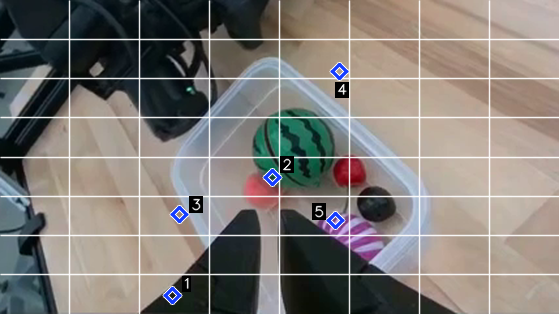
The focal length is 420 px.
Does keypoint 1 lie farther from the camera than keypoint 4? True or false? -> False.
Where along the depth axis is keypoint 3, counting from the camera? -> 0.422 metres.
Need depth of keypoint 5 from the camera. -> 0.284 metres.
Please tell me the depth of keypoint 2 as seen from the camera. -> 0.310 metres.
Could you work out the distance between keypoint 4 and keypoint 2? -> 0.128 metres.
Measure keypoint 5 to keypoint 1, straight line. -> 0.228 metres.
